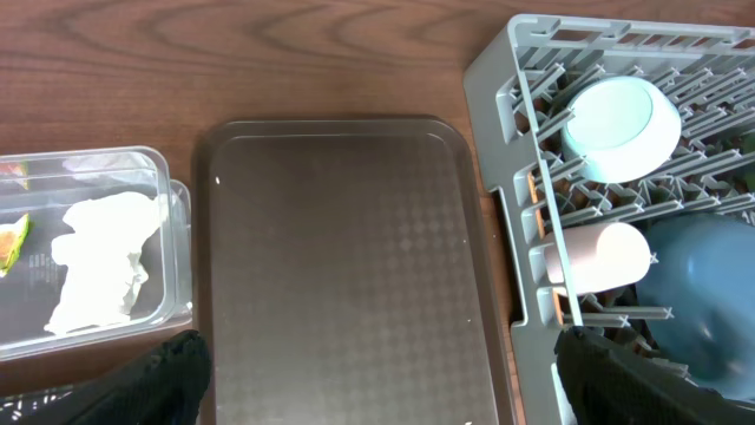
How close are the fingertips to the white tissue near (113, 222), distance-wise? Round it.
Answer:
33 cm
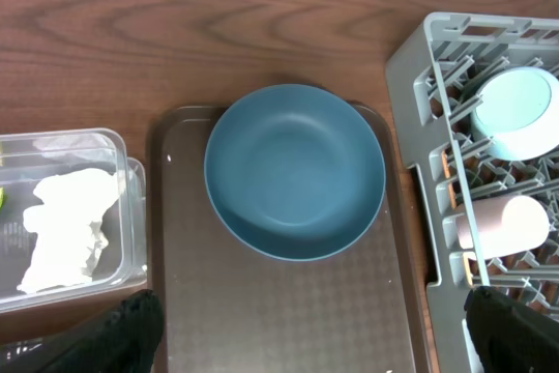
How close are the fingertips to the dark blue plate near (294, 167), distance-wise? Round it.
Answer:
33 cm
